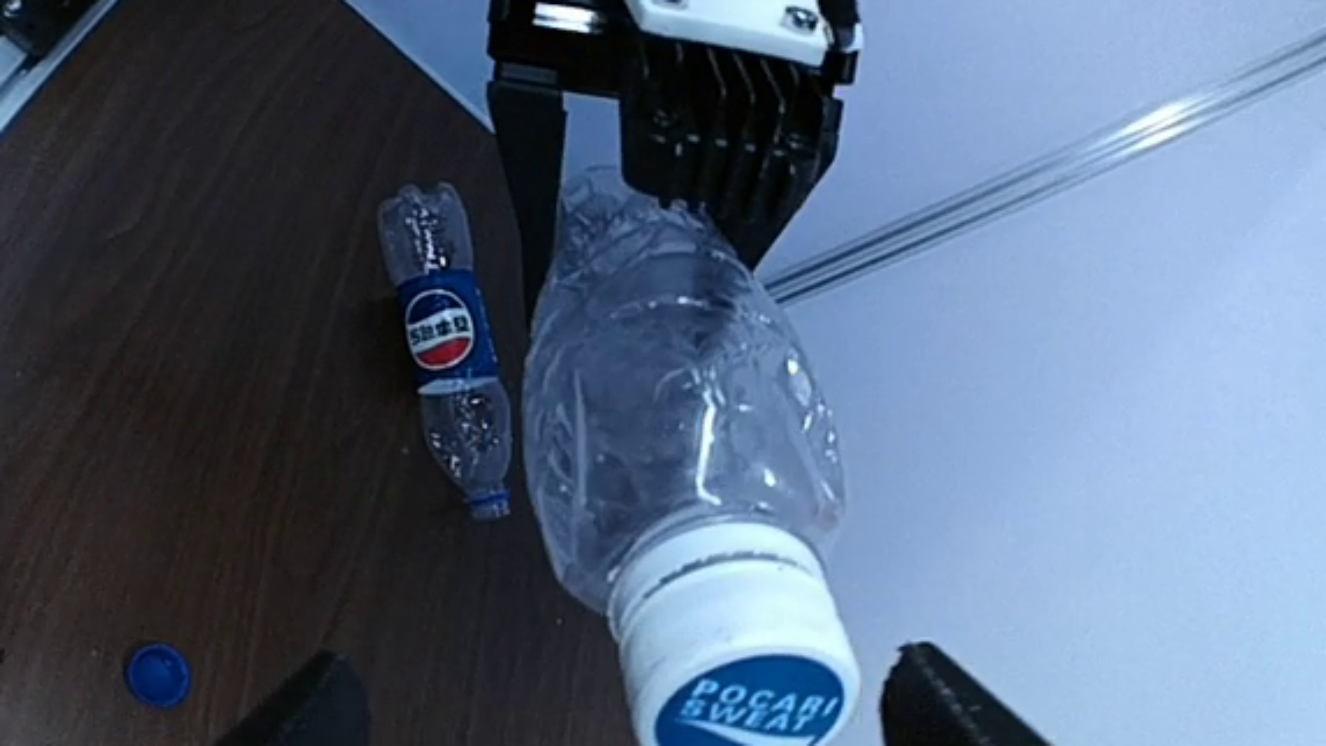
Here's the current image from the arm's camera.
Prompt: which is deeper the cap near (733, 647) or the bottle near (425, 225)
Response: the bottle

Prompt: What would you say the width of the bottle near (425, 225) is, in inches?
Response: 2.1 inches

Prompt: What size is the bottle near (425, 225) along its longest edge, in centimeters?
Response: 23.0 centimeters

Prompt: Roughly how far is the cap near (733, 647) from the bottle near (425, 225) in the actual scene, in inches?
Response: 18.4 inches

